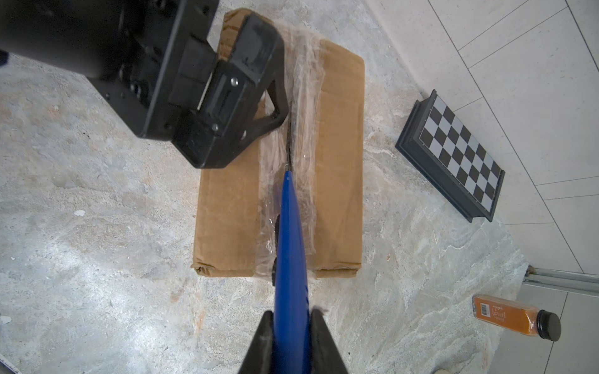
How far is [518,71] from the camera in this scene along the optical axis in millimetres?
402

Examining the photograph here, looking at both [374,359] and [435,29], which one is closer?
[374,359]

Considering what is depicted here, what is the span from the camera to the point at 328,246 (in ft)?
0.53

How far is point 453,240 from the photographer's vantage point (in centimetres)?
45.8

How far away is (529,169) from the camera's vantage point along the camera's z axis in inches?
18.47

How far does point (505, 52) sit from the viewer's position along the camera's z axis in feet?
1.31

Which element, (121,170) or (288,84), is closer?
(288,84)

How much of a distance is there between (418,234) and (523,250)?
377 mm

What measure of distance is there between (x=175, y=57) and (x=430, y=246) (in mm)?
490

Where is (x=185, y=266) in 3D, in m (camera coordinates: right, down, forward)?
(-0.144, 0.094, 0.252)

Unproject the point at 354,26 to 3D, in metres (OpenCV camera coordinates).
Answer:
(0.104, -0.287, 0.438)

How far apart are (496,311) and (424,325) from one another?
0.14 m

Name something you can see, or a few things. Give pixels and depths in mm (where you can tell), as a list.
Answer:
- box (225,211): 139 mm
- blue-handled cutter (288,233)

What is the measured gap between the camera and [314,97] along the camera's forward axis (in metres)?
0.18

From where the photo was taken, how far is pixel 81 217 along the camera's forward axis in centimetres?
22.0

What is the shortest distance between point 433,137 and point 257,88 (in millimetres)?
422

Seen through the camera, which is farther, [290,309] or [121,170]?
[121,170]

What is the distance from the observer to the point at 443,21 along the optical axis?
0.43 meters
